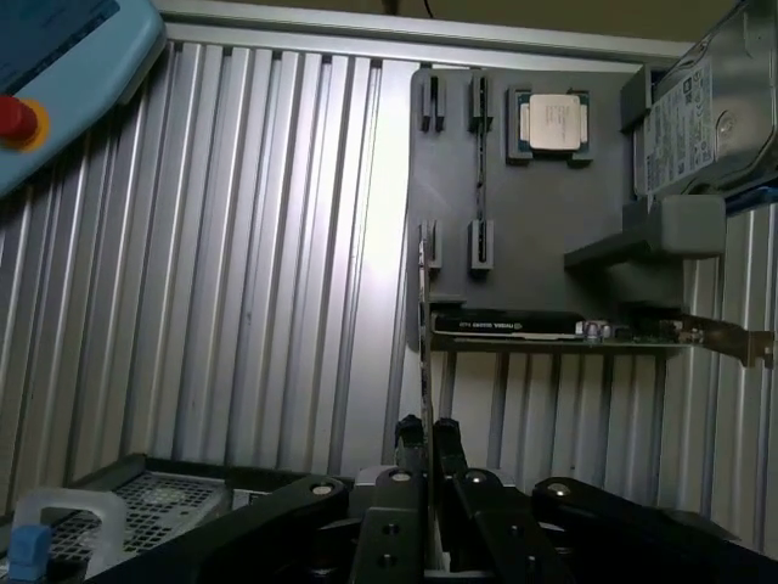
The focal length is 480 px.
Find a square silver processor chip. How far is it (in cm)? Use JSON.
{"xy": [552, 118], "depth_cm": 34.9}
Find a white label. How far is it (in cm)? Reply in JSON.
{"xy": [678, 134], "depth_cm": 29.5}
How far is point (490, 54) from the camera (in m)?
0.376
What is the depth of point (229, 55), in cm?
38.5
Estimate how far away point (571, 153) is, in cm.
35.1
